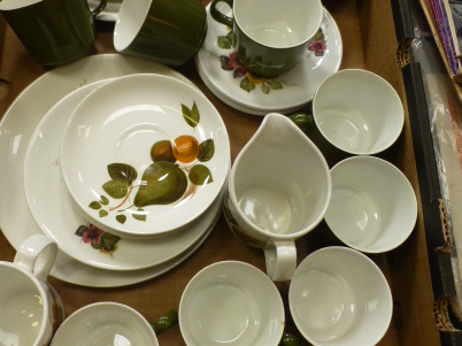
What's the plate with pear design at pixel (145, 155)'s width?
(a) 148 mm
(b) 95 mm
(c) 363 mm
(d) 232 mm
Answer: (a) 148 mm
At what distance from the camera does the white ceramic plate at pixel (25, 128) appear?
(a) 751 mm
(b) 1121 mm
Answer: (a) 751 mm
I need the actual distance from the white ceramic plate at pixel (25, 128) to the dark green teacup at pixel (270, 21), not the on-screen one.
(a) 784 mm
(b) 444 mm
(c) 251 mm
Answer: (c) 251 mm
